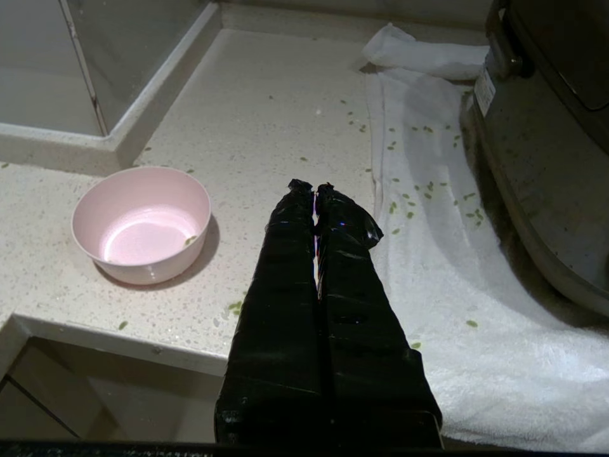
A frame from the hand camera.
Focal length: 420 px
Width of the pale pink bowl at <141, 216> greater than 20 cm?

no

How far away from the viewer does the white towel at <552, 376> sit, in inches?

13.0

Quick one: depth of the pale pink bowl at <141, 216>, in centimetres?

41.7

